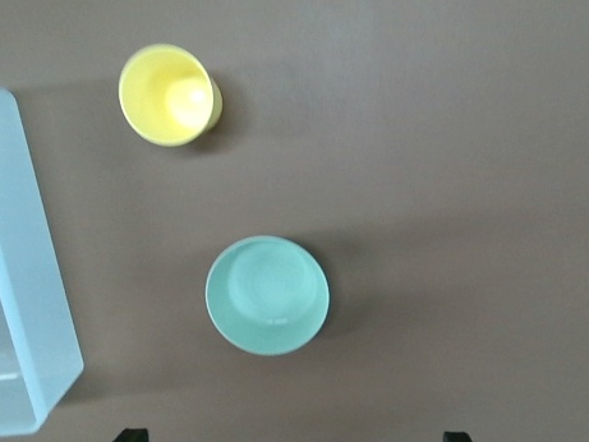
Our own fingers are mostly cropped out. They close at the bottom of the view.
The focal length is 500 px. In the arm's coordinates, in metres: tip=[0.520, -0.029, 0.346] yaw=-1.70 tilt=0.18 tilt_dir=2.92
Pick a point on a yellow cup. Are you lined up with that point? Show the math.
Yellow cup: pixel (170, 100)
Where the gripper would land: (325, 220)
Gap right in the picture: about -0.144 m
Gap up in the picture: about 0.122 m
Picture right, in the arm's axes = (cos(yaw), sin(yaw)) = (cos(-1.70), sin(-1.70)) = (-0.129, -0.992)
Picture up, in the arm's axes = (-sin(yaw), cos(yaw)) = (0.992, -0.129)
Move = gap right * picture right + gap up * picture up = -0.144 * (-0.129, -0.992) + 0.122 * (0.992, -0.129) = (0.140, 0.127) m
Target = tip + move = (0.520, -0.029) + (0.140, 0.127) = (0.660, 0.098) m
Distance to move = sqrt(0.140^2 + 0.127^2) = 0.189 m
Lined up (within 0.02 m)? 0.189 >= 0.02, so no
